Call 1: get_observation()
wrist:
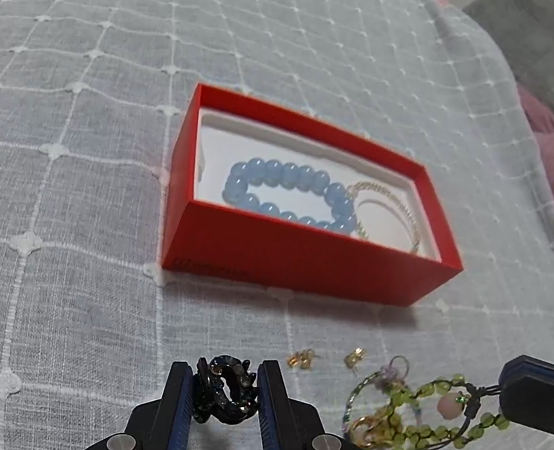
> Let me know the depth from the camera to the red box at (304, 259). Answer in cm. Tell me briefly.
It's about 19.4 centimeters away.
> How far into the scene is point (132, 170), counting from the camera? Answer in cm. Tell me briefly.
Point (132, 170) sits about 21.4 centimeters away.
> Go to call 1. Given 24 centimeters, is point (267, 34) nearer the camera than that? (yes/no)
no
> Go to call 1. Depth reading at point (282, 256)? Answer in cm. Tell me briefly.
Roughly 18.9 centimeters from the viewpoint.
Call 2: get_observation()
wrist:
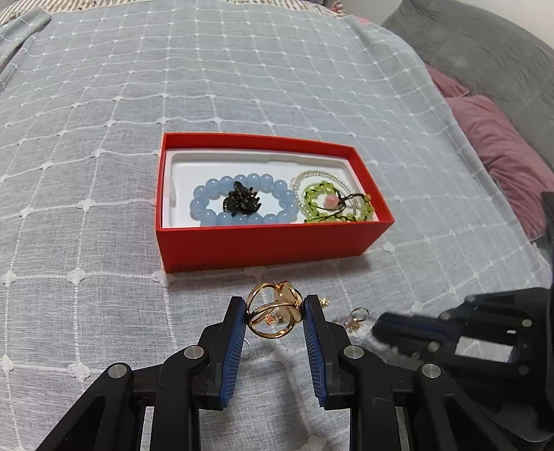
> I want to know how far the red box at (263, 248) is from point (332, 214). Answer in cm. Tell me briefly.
The distance is about 6.7 centimeters.
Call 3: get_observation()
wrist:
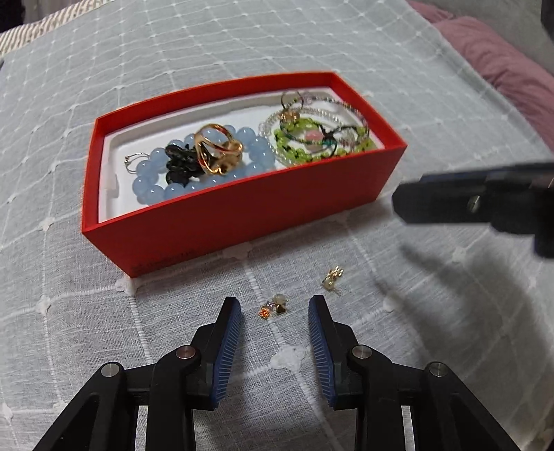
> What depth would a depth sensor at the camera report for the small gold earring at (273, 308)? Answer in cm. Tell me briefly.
Maybe 13.4 centimeters.
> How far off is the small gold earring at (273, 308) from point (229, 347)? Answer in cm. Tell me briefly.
The distance is about 4.4 centimeters.
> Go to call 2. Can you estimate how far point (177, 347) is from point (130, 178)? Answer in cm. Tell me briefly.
About 16.1 centimeters.
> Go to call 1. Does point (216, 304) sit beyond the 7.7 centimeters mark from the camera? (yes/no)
yes
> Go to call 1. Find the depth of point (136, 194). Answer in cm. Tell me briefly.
Roughly 20.6 centimeters.
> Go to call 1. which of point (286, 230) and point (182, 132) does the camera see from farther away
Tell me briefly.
It would be point (182, 132).
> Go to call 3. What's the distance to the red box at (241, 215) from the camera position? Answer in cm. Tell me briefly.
About 12.9 centimeters from the camera.
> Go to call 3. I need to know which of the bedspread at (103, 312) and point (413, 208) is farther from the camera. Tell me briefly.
It's the bedspread at (103, 312).
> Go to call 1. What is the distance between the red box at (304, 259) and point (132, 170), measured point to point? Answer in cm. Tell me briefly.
About 11.8 centimeters.
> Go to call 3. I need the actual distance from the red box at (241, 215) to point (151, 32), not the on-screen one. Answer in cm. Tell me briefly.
~59.2 centimeters
